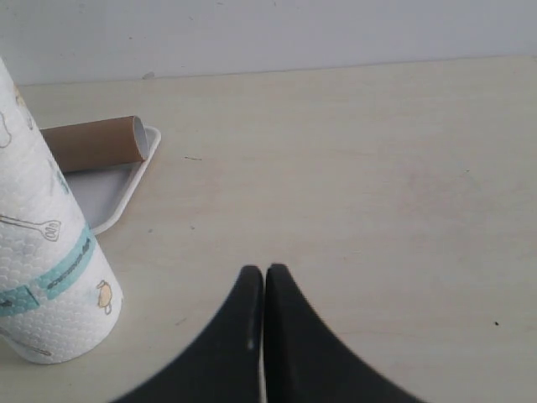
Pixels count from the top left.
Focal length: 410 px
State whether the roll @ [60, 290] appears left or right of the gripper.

left

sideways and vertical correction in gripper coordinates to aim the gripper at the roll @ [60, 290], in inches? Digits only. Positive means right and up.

-4.9, -3.1

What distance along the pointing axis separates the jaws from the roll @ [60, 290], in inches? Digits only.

4.6

